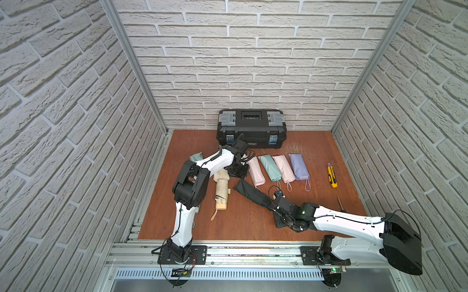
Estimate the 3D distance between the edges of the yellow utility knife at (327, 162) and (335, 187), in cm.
15.8
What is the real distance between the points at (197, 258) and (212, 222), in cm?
15.4
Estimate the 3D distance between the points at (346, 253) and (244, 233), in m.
0.407
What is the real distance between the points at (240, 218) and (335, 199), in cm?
50.5
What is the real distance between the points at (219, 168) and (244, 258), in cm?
42.1
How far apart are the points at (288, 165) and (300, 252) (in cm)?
43.6
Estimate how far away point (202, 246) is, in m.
0.773
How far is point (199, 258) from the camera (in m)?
0.746
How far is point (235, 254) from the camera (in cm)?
76.9
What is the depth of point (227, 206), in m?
0.884
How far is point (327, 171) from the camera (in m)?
1.028
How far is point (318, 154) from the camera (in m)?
1.109
